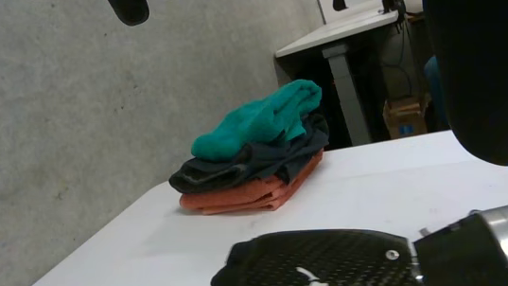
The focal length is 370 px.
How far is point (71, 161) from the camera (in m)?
0.743
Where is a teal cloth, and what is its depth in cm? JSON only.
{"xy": [271, 118], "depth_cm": 55.6}
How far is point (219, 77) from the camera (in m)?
1.313
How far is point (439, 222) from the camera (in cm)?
43.1
